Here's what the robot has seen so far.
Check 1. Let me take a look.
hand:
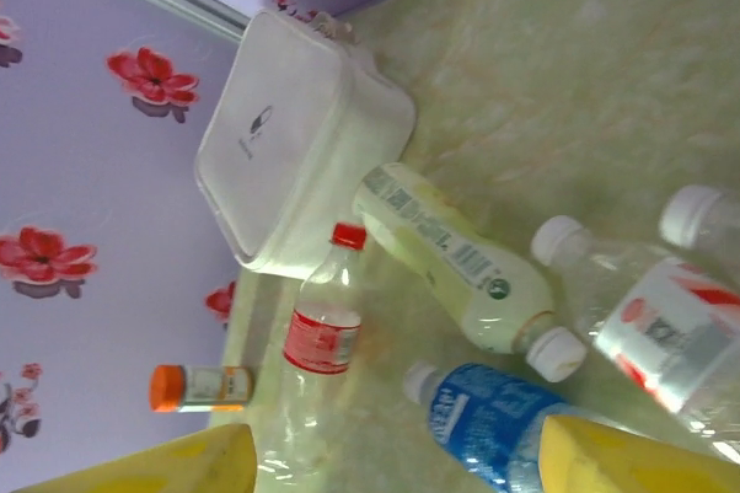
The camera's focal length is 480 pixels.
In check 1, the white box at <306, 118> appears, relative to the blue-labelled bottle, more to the left.
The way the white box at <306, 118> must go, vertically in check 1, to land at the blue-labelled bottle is down.
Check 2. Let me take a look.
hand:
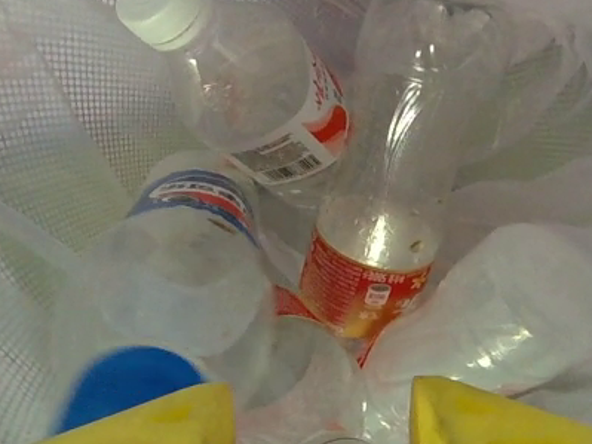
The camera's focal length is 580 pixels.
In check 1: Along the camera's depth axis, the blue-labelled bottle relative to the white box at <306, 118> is closer.
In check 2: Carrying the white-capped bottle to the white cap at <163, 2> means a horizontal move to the left in the frame.
